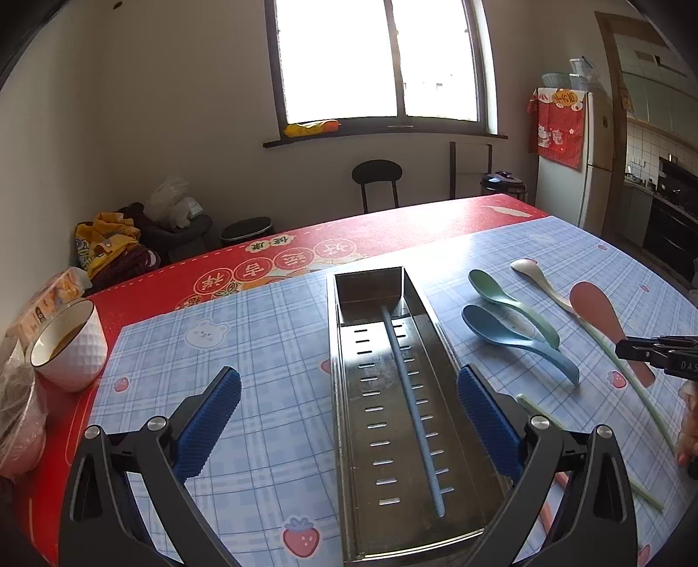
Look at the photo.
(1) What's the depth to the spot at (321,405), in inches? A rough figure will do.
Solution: Approximately 8 inches
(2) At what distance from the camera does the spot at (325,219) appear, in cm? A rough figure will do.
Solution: Approximately 131 centimeters
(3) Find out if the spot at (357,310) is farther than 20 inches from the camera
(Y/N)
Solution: N
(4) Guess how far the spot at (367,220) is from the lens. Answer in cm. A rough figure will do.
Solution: Approximately 57 centimeters
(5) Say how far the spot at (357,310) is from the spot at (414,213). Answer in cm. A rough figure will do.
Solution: Approximately 37 centimeters
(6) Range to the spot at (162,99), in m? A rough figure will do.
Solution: Approximately 0.75 meters
